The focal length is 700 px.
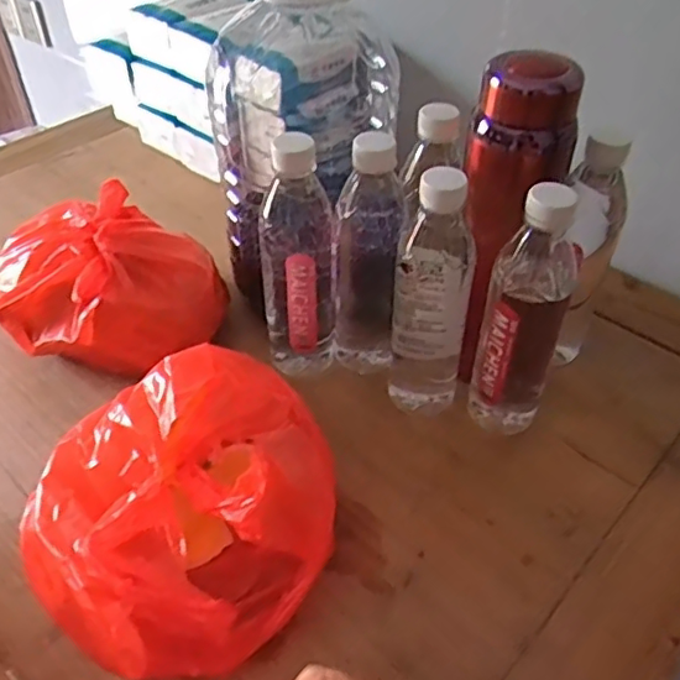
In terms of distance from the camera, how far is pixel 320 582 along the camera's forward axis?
0.50m

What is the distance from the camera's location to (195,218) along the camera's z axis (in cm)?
82.0

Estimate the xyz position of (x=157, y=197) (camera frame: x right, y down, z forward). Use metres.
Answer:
(-0.222, -0.174, 0.849)

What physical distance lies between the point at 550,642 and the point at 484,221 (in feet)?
1.00

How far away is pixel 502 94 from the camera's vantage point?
476 millimetres

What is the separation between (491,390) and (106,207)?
0.39 m

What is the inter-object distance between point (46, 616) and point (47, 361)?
25.3 centimetres

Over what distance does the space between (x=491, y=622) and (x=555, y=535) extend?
0.302 ft

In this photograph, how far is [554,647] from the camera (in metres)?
0.48

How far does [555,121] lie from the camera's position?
48.3 cm

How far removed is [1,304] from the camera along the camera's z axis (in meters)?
0.62

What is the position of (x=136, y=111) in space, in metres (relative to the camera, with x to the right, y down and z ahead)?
(-0.274, -0.307, 0.937)

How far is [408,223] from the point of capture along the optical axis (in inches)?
21.43

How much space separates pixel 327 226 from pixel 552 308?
186mm

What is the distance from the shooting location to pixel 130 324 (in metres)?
0.59

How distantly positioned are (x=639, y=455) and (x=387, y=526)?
0.23 m

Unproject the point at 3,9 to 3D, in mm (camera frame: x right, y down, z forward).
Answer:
(-670, -657, 1383)

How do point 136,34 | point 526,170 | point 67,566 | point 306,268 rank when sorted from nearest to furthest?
point 67,566, point 526,170, point 306,268, point 136,34

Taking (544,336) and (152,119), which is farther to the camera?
(152,119)

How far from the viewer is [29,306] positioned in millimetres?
613

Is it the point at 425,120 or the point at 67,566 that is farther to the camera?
the point at 425,120

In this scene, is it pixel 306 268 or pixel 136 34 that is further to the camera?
pixel 136 34

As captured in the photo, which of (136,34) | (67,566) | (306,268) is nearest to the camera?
(67,566)
